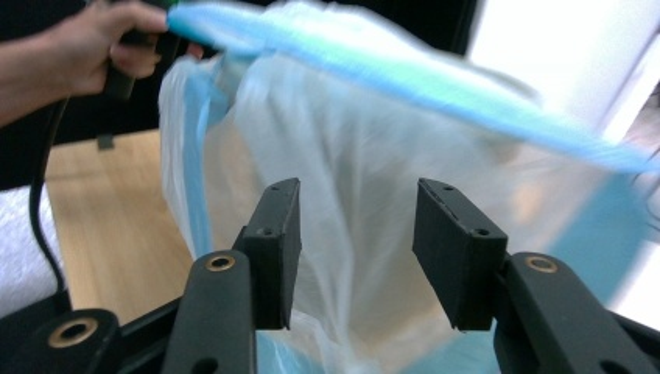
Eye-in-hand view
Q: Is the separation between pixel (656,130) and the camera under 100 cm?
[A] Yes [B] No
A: B
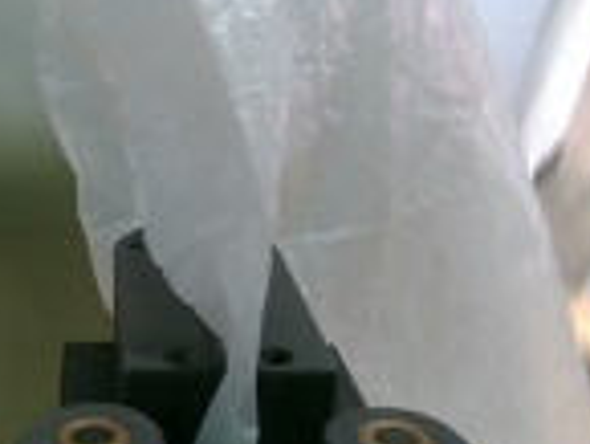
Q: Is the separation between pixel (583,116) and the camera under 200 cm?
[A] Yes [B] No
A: B
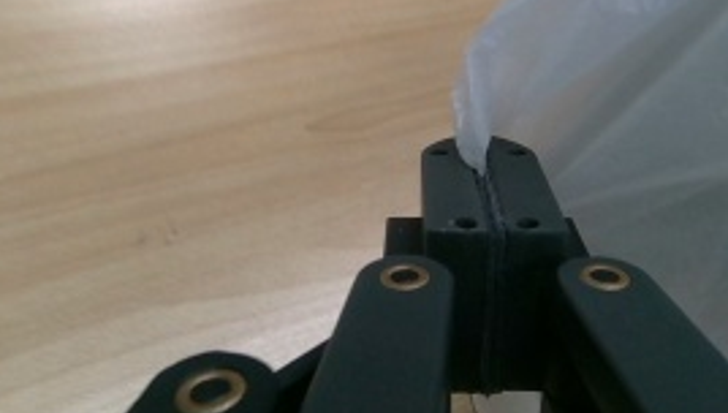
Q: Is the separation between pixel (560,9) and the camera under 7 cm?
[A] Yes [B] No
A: B
